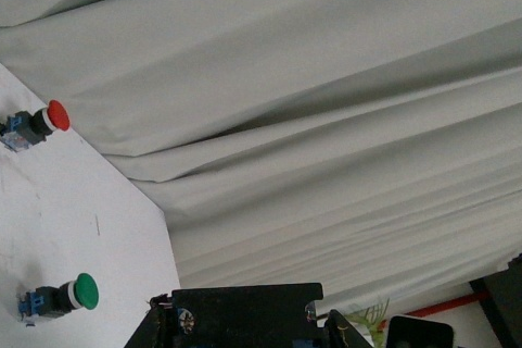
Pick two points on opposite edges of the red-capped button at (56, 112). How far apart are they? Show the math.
Physical span ≈ 3.5 cm
Edges: (51, 102), (65, 130)
Span in the image = √((65 − 51)² + (130 − 102)²) = 31 px
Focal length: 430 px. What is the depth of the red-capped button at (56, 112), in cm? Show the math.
Depth = focal length × physical span ÷ span in the image = 430 × 3.5 ÷ 31 = 48.5 cm
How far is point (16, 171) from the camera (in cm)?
51.3
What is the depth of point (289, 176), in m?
0.985
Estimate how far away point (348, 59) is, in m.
0.649
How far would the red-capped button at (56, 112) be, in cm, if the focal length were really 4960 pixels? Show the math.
Depth = focal length × physical span ÷ span in the image = 4960 × 3.5 ÷ 31 = 560.0 cm
